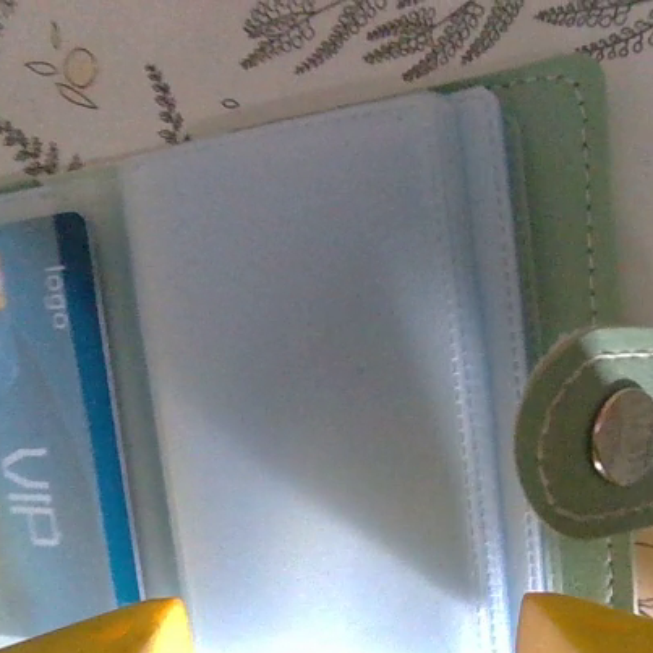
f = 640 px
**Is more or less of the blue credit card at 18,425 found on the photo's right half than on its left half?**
less

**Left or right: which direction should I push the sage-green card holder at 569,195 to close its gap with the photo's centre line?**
left

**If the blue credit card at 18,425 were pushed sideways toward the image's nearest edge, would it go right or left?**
left

